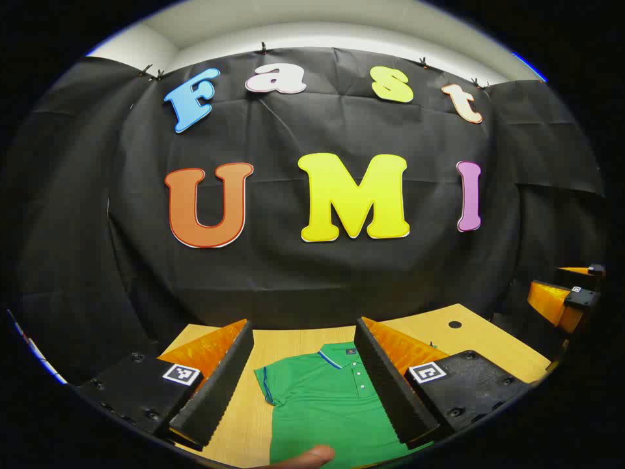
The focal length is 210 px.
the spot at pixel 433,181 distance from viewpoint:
596 mm.
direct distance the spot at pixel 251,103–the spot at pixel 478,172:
864 mm.
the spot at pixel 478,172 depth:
566 mm.
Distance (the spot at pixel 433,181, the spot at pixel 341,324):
637 mm.
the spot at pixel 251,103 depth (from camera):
561 mm.
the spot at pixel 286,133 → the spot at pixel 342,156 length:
194 mm.
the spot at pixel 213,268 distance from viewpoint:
586 mm.
